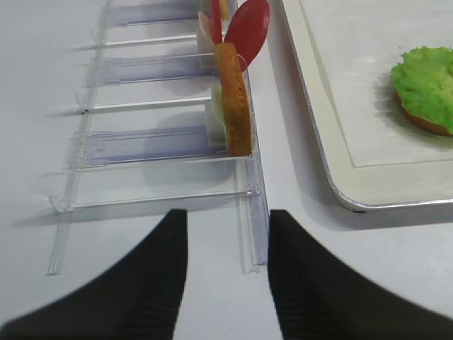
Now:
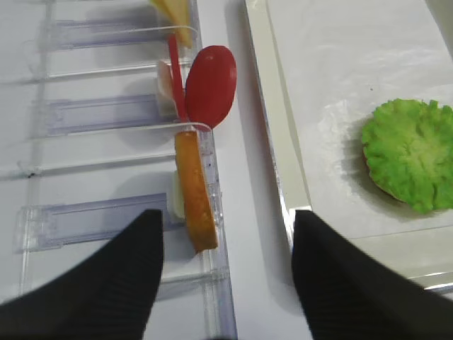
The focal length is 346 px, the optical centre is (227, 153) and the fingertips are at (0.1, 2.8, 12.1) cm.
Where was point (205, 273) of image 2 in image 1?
[239, 190]
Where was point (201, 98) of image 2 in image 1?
[238, 40]
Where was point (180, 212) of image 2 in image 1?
[220, 118]
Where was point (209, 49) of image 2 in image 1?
[246, 3]
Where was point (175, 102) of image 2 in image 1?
[214, 43]
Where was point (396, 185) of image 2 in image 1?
[430, 112]
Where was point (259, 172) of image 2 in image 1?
[292, 112]
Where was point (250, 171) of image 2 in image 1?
[283, 111]
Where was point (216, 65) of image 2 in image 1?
[252, 11]
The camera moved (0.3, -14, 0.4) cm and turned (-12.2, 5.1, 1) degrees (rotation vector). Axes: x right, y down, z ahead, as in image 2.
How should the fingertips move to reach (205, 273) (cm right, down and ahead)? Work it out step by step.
Match in image 1: (239, 190)
Lens distortion: small
Corrected for the turn = (239, 190) rotated by (12.2, -5.1, -1) degrees = (208, 116)
Shift in y = 116 - 273 = -157 px
Pixels from centre = 116 - 153 = -37 px
Depth = (focal length · move down - pixels from centre · move ahead) / shift = (346 · (-14) - (-37) · 0.4) / (-157) = (-4844 - (-14.8)) / (-157) = -4829.2 / (-157) = 30.8 cm
Right of the camera ≈ -1.9 cm
Down from the camera ≈ 10.5 cm
Offset = (right, down, depth) - fingertips = (-1.9, 10.5, 30.8) - (0.1, 2.8, 12.1) = (-2.0, 7.7, 18.7) cm
Between the fingers? no
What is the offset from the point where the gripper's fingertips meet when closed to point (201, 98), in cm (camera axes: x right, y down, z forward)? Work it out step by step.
Match in image 1: (238, 40)
Lens distortion: small
Corrected for the turn = (238, 40) rotated by (12.2, -5.1, -1) degrees = (204, -49)
Shift in y = -49 - 98 = -147 px
Pixels from centre = -49 - 153 = -202 px
Depth = (focal length · move down - pixels from centre · move ahead) / shift = (346 · (-14) - (-202) · 0.4) / (-147) = (-4844 - (-80.8)) / (-147) = -4763.2 / (-147) = 32.4 cm
Right of the camera = (x - centre x) · depth / focal length = (201 - 227) · 32.4 / 346 = -2.4 cm
Down from the camera = (y - centre y) · depth / focal length = (98 - 153) · 32.4 / 346 = -5.2 cm
Offset = (right, down, depth) - fingertips = (-2.4, -5.2, 32.4) - (0.1, 2.8, 12.1) = (-2.5, -8.0, 20.3) cm
Between the fingers? no
